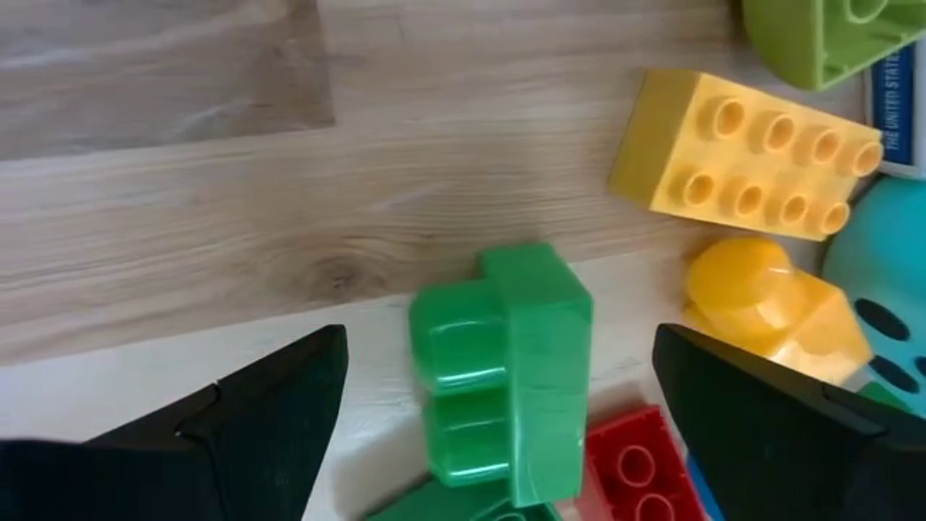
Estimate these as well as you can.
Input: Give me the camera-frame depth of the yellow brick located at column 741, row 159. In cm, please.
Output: Looks like 11.2 cm.
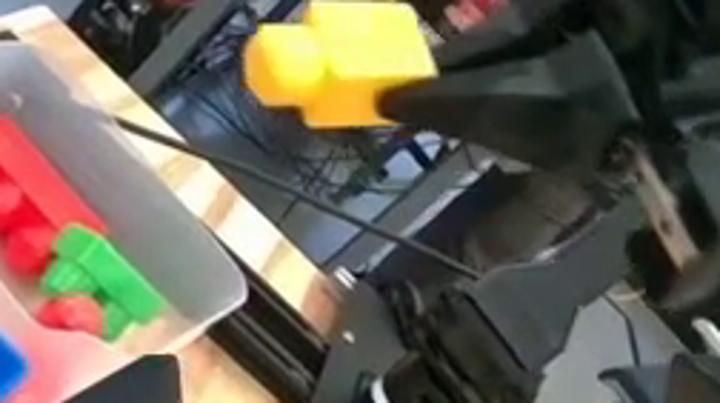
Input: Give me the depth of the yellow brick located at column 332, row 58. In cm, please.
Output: Looks like 31.0 cm.
